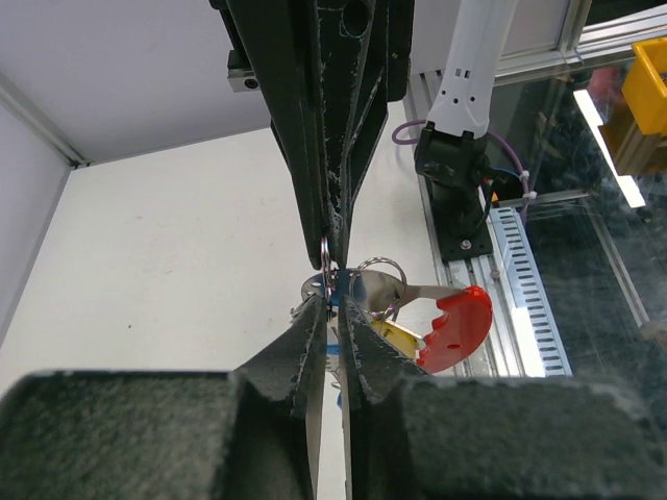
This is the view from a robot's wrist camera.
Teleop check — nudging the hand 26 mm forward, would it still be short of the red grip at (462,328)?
no
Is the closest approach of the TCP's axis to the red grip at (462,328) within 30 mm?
no
